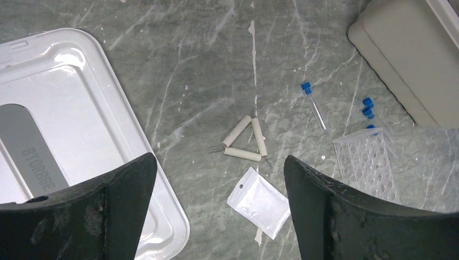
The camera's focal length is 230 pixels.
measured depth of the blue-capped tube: 14.7 inches.
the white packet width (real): 2.2 inches.
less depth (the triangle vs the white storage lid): The white storage lid.
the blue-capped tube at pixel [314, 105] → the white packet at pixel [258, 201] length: 6.9 inches.
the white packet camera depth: 12.9 inches.
